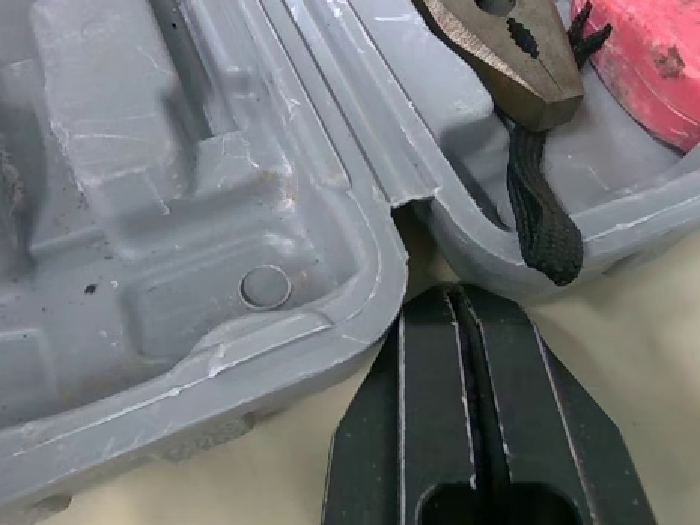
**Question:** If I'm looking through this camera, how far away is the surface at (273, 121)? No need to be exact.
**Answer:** Seen from the camera, the surface at (273, 121) lies at a depth of 10 centimetres.

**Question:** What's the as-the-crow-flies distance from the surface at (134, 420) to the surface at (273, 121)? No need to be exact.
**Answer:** The direct distance between the surface at (134, 420) and the surface at (273, 121) works out to 5 centimetres.

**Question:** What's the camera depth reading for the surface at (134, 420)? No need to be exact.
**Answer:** The depth of the surface at (134, 420) is 7 centimetres.

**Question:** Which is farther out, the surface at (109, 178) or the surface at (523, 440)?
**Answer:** Comparing the surface at (523, 440) and the surface at (109, 178), the more distant object is the surface at (109, 178).

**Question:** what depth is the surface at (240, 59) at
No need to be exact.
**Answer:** The distance between the lens and the surface at (240, 59) is 10 centimetres.

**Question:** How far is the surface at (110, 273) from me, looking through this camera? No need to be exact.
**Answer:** In this image, the depth of the surface at (110, 273) is roughly 10 centimetres.

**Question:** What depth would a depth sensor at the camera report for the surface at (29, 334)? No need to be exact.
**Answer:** From the look of it, the surface at (29, 334) is 9 centimetres from the camera.

